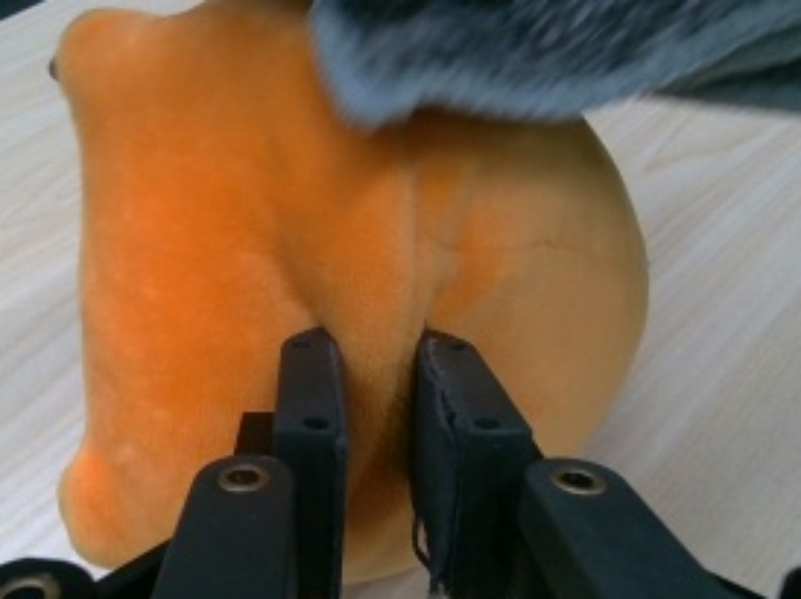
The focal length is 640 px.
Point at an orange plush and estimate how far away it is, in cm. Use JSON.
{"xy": [279, 223], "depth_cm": 9.7}
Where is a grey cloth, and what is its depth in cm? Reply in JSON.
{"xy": [501, 59], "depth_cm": 8.9}
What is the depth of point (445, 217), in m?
0.096
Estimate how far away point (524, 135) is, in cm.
10.0
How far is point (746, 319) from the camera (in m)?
0.211
